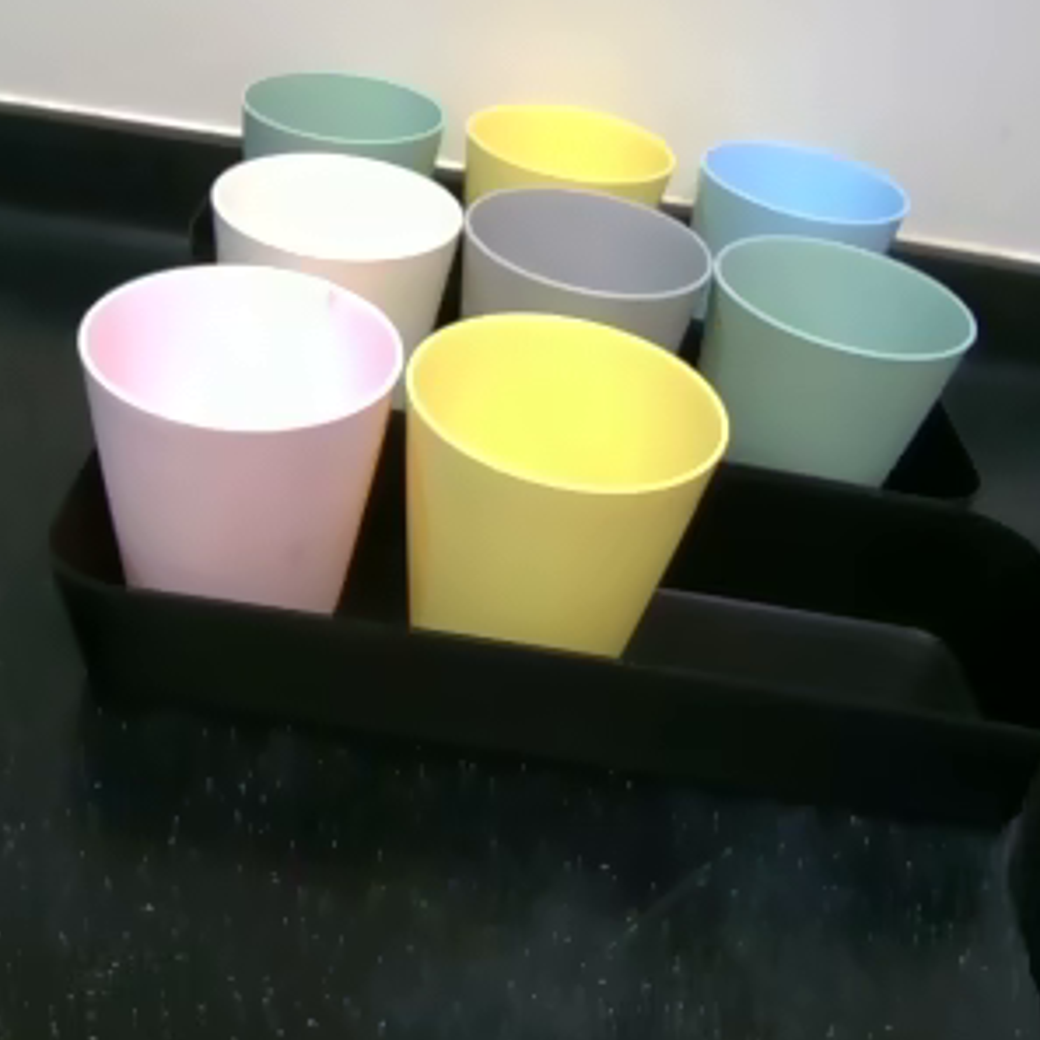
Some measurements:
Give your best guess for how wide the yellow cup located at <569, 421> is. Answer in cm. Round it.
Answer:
7
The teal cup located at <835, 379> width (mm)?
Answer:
68
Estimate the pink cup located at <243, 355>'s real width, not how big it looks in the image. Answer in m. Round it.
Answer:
0.06
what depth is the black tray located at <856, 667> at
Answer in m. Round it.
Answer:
0.33
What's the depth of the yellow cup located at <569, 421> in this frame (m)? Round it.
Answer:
0.30
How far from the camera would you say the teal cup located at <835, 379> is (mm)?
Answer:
318
